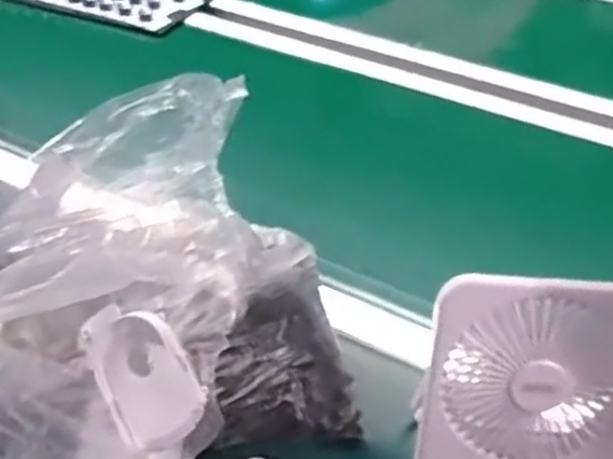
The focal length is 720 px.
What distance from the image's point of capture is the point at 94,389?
1.609 ft

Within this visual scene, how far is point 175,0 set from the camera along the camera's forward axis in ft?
3.59

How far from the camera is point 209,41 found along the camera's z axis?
1.03 m

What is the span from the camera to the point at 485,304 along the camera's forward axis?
1.415 feet

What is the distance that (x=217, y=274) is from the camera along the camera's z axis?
507 millimetres

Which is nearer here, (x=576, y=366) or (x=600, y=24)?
(x=576, y=366)

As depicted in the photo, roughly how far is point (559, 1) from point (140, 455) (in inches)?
44.23

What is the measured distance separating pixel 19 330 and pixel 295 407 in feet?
0.66

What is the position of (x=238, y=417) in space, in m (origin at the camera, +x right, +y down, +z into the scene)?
(-0.047, 0.128, 0.496)

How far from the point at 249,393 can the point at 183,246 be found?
0.369ft

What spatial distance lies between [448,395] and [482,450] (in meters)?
0.05

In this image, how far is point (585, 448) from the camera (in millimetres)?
463

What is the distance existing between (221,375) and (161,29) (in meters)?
0.68

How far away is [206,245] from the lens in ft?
1.68

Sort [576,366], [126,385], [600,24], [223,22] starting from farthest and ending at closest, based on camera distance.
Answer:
[600,24]
[223,22]
[126,385]
[576,366]

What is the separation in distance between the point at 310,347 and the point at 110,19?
2.295 ft

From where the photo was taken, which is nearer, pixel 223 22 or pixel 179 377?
pixel 179 377

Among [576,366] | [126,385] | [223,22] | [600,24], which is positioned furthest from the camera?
[600,24]

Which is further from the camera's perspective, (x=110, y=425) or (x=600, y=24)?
(x=600, y=24)

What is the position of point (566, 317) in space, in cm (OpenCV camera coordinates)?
(15.4, 5.2, 43.2)

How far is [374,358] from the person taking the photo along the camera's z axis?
573mm

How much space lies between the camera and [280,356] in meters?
0.51

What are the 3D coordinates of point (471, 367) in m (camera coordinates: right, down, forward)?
(0.100, 0.084, 0.441)
